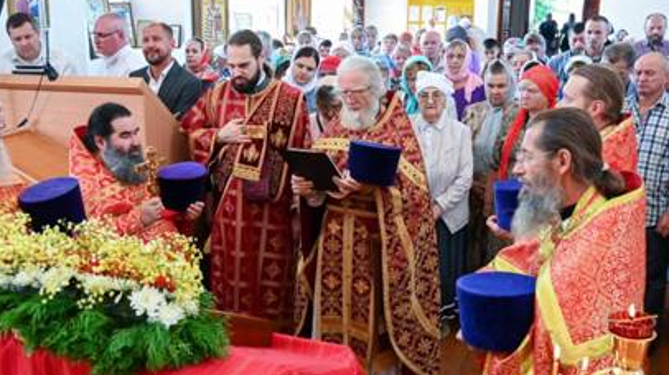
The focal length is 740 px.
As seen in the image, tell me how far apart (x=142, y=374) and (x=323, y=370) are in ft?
1.34

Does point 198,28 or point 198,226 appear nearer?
point 198,226

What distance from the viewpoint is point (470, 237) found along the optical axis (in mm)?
5088

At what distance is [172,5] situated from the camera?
996 cm

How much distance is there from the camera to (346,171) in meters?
3.54

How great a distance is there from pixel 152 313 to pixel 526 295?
1035 mm

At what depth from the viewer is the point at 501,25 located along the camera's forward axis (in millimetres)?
17714

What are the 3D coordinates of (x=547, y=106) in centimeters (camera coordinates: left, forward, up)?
(-112, 396, 43)

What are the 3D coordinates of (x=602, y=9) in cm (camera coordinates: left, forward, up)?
(-579, 1645, 387)

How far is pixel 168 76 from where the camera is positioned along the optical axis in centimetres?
464

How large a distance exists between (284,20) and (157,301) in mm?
12589

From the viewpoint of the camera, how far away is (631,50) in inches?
225

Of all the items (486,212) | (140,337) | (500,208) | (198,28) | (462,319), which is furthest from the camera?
(198,28)

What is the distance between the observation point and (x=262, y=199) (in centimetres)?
385

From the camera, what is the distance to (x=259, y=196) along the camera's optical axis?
3.83 meters

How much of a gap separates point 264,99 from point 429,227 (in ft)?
3.56

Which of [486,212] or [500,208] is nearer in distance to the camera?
[500,208]

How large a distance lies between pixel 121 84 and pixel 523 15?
616 inches

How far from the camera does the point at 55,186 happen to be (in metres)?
2.31

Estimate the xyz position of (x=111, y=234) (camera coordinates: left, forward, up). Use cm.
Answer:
(59, 195, -13)

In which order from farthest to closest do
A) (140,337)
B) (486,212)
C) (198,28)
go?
(198,28), (486,212), (140,337)

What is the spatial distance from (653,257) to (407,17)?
45.9 feet
